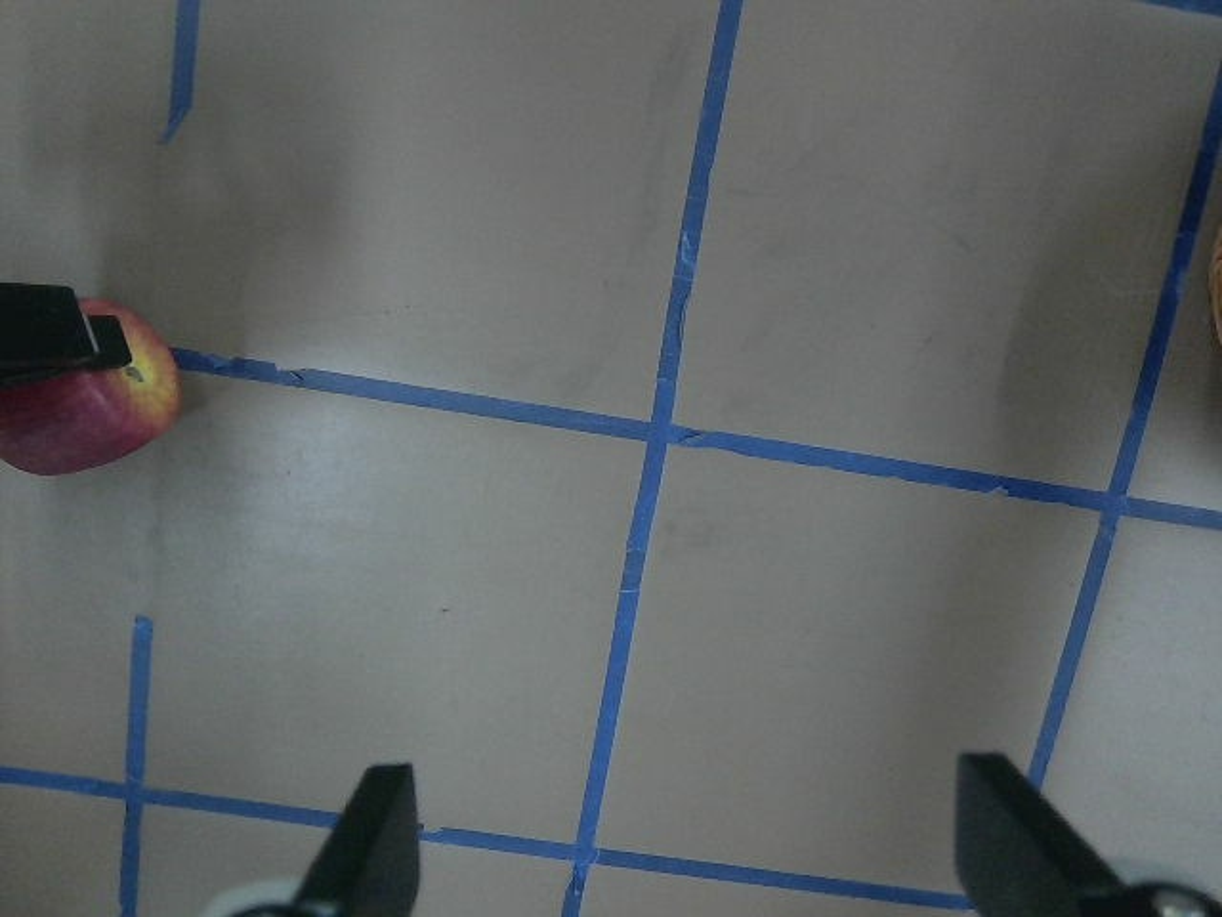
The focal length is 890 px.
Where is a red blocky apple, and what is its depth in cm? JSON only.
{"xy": [73, 421], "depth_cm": 37.1}
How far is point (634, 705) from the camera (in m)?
0.47
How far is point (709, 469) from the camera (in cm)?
44.5
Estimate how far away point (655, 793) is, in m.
0.48
